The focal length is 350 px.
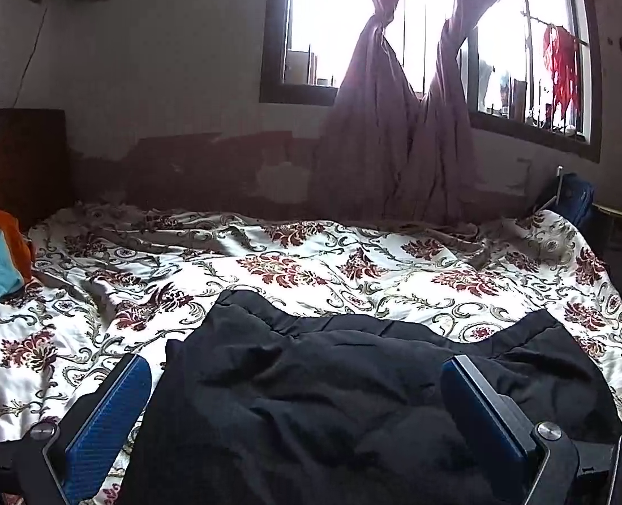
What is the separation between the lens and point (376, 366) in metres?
0.30

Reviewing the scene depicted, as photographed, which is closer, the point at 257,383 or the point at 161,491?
the point at 161,491

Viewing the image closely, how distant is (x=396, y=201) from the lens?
133.2 cm

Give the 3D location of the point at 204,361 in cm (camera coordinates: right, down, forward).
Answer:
(-9.3, 9.6, 28.6)

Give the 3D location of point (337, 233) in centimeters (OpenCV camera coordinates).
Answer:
(8.1, -5.7, 106.3)

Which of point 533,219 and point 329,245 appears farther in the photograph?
point 533,219

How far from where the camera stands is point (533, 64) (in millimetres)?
1271

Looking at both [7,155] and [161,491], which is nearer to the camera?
[161,491]

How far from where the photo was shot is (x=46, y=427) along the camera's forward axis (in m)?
0.06

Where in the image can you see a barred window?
(421, 6)

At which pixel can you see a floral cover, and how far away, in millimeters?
(359, 272), 864 millimeters

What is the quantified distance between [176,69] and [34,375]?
1211 millimetres

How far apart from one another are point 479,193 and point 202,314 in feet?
4.24

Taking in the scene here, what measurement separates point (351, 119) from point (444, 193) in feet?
1.53

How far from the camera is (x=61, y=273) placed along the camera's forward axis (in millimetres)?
774

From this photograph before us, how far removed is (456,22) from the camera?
1150 mm

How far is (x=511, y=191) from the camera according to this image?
1.39 metres

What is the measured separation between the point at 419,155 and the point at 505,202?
0.50 metres

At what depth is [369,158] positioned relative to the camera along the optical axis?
1.27m
